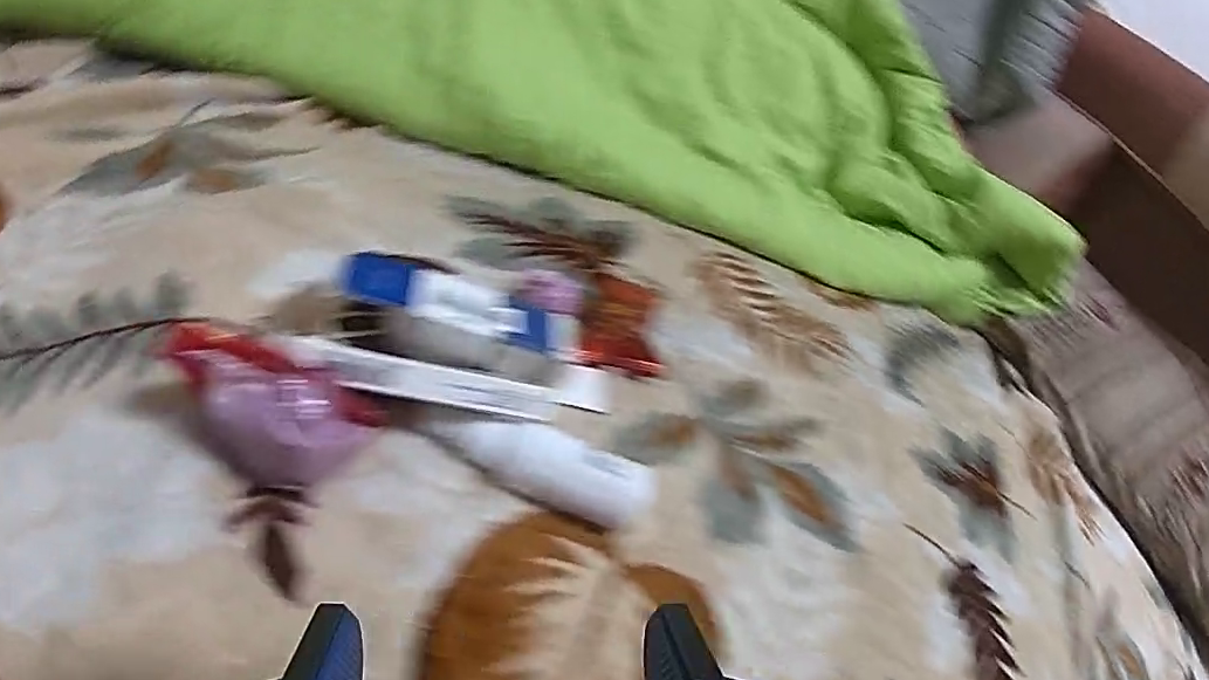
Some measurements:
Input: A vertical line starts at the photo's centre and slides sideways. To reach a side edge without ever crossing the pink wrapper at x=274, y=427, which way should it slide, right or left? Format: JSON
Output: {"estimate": "right"}
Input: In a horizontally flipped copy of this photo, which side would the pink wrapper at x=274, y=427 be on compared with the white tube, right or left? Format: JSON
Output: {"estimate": "right"}
